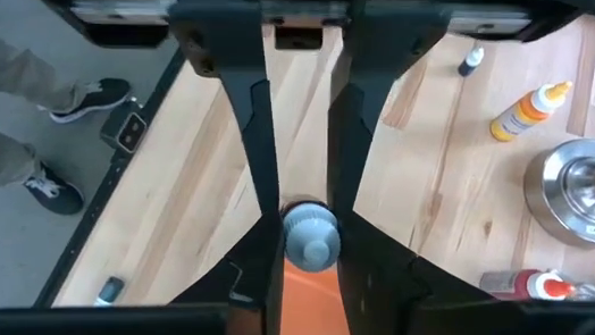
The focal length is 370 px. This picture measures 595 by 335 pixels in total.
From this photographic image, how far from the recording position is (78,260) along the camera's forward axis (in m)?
0.428

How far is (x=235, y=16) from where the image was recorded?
4.52 inches

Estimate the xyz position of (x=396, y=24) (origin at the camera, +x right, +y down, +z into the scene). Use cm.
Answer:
(3.1, -4.5, 11.9)

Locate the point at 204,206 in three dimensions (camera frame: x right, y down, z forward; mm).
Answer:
(-115, 48, 454)

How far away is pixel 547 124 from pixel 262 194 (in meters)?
0.516

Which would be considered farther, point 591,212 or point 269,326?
point 591,212

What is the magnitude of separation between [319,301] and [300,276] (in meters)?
0.035

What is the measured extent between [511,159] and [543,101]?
0.099m

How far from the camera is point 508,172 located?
1.583 feet

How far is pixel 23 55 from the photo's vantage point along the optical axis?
102.5 cm

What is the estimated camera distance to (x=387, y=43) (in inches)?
4.82

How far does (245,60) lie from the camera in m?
0.124

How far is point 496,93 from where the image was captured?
517mm

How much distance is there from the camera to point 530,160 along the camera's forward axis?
1.603ft

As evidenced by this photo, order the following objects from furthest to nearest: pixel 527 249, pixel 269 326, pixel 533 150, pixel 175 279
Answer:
pixel 533 150, pixel 527 249, pixel 175 279, pixel 269 326

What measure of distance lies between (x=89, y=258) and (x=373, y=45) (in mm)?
437

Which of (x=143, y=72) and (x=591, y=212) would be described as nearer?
(x=591, y=212)

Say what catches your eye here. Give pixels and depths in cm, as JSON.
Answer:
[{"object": "grey-capped bottle", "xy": [311, 237], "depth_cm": 9.4}]
